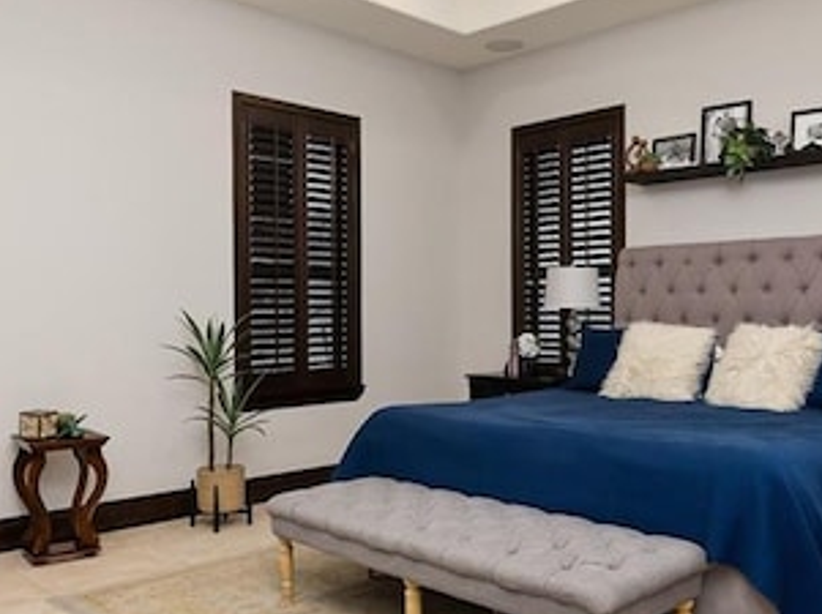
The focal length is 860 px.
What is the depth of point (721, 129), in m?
5.047
